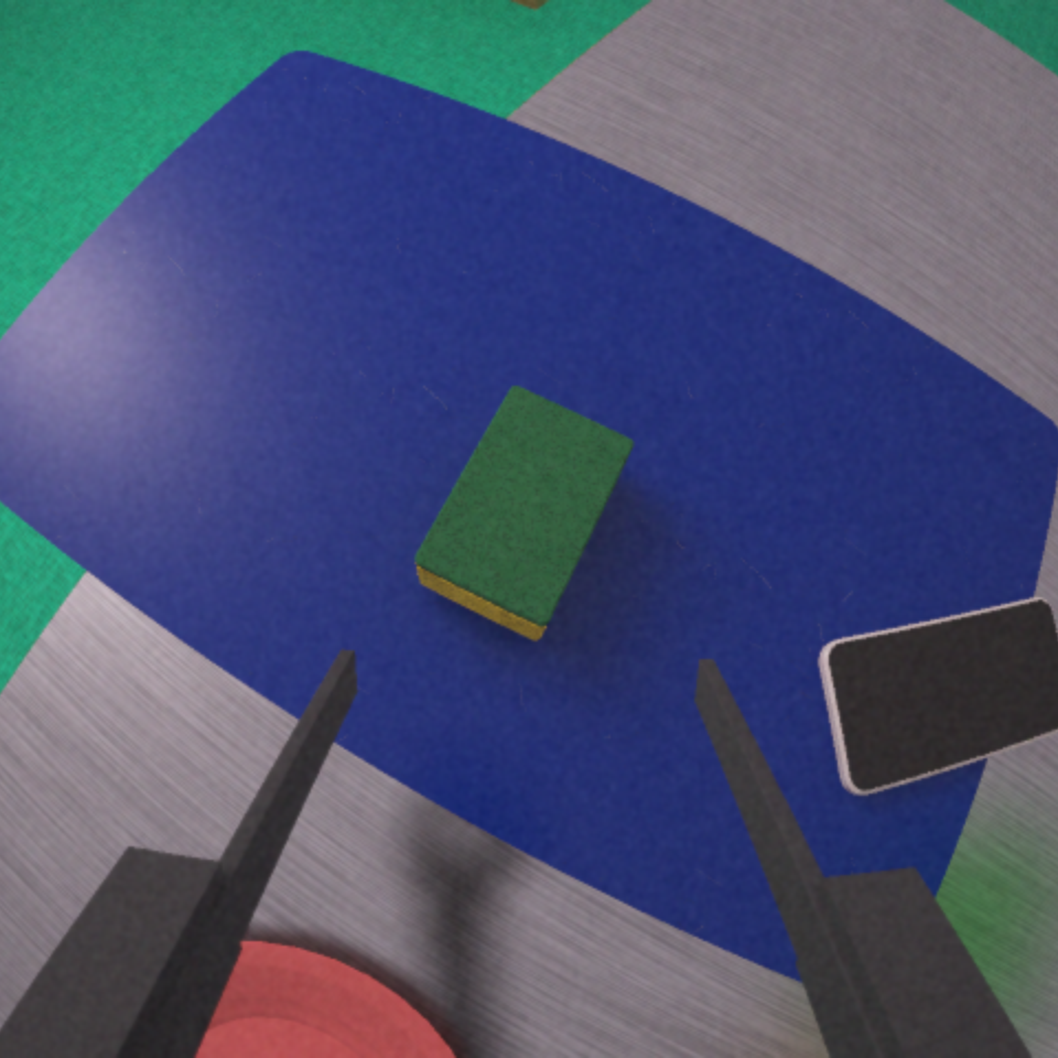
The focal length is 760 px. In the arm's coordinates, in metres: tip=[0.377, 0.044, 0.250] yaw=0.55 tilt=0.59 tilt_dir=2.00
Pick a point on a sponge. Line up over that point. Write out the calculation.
Sponge: pixel (523, 512)
Spot straight below the gripper: (493, 733)
Error right in the picture ≈ 0.009 m
Error up in the picture ≈ 0.091 m
Picture right, in the arm's axes = (cos(yaw), sin(yaw)) = (cos(0.55), sin(0.55)) = (0.853, 0.523)
Picture up, in the arm's axes = (-sin(yaw), cos(yaw)) = (-0.523, 0.853)
Move = error right · picture right + error up · picture up = 0.009 · (0.853, 0.523) + 0.091 · (-0.523, 0.853) = (-0.040, 0.082) m
New position = tip + move = (0.377, 0.044) + (-0.040, 0.082) = (0.337, 0.126) m
Length of the move = √((-0.040)² + 0.082²) = 0.091 m
Lined up already (within 0.02 m)? 0.091 ≥ 0.02, so no
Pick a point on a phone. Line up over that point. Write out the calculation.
Phone: pixel (944, 693)
Spot straight below the gripper: (493, 733)
Error right in the picture ≈ 0.227 m
Error up in the picture ≈ 0.016 m
Picture right, in the arm's axes = (cos(yaw), sin(yaw)) = (cos(0.55), sin(0.55)) = (0.853, 0.523)
Picture up, in the arm's axes = (-sin(yaw), cos(yaw)) = (-0.523, 0.853)
Move = error right · picture right + error up · picture up = 0.227 · (0.853, 0.523) + 0.016 · (-0.523, 0.853) = (0.185, 0.132) m
New position = tip + move = (0.377, 0.044) + (0.185, 0.132) = (0.562, 0.176) m
Length of the move = √(0.185² + 0.132²) = 0.227 m
Lined up already (within 0.02 m)? 0.227 ≥ 0.02, so no
